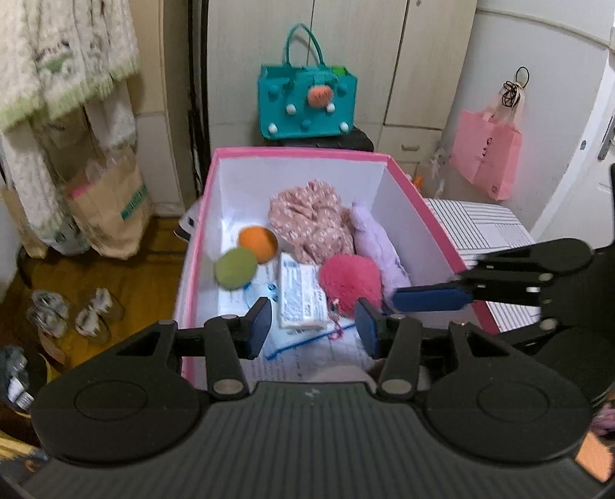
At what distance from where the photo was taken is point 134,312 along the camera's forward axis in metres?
0.89

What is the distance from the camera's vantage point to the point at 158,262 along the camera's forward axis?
3.503 feet

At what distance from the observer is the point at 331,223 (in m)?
0.27

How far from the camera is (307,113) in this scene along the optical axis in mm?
781

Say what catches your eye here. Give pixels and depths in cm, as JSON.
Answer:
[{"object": "blurred green ball", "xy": [235, 266], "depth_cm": 26.6}, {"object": "white tissue pack", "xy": [300, 294], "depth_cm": 24.3}, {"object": "floral pink cloth", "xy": [308, 218], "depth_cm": 26.7}, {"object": "fluffy pink pom", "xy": [351, 282], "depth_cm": 24.3}, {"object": "orange ball", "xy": [258, 239], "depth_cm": 29.4}, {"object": "pink paper bag", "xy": [486, 154], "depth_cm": 85.6}]

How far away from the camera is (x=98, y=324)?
2.545ft

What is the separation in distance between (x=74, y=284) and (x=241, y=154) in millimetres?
1142

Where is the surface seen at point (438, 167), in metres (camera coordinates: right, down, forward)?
(0.575, -0.311, 1.169)

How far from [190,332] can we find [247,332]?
2.2 centimetres

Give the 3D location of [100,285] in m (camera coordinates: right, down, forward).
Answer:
(-0.853, 0.195, 0.934)

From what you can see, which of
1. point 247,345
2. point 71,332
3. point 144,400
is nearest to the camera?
point 144,400

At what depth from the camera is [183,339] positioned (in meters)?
0.09

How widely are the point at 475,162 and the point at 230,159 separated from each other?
0.96 metres

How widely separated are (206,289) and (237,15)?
2.808 feet

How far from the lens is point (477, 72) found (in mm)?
889

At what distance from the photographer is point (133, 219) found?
86.0 centimetres

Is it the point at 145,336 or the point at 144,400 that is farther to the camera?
the point at 145,336

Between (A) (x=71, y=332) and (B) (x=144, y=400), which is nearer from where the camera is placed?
(B) (x=144, y=400)
